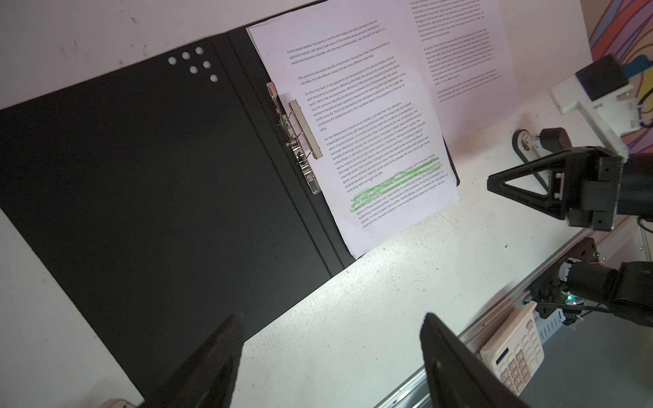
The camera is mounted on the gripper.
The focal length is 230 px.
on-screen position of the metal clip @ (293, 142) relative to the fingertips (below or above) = above
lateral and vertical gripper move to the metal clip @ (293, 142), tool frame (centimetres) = 3.9 to the left, 2.1 up
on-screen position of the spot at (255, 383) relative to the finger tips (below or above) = below
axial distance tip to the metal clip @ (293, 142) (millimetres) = 222
